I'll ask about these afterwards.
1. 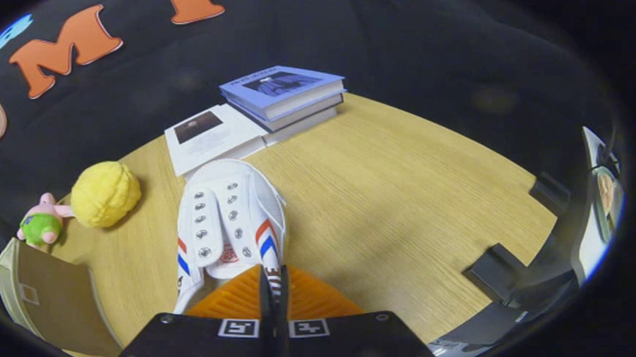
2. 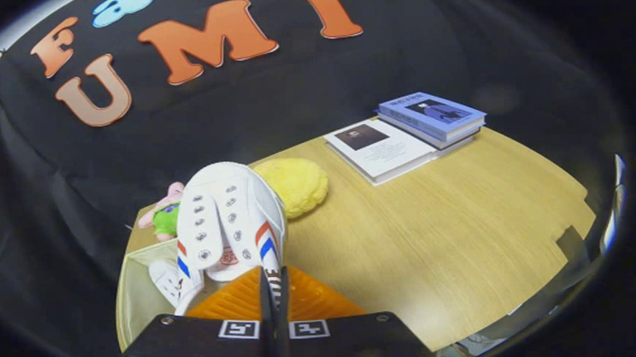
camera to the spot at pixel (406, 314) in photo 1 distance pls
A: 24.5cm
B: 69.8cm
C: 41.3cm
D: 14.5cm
D
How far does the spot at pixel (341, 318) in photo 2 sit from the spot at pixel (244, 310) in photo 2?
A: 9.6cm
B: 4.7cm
B
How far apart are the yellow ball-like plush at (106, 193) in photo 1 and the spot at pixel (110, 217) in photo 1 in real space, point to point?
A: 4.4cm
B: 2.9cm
A
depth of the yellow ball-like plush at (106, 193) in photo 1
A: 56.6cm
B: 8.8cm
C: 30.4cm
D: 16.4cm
D
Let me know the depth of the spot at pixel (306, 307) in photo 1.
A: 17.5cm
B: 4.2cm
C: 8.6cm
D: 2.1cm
C
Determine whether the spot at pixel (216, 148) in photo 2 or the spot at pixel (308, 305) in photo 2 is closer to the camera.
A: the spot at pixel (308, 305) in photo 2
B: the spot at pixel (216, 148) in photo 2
A
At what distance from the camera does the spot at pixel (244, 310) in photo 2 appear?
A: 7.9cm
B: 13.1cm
A
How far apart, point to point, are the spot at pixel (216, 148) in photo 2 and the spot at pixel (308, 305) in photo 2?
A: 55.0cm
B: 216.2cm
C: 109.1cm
A
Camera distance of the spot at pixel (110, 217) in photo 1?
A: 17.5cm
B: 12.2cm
A
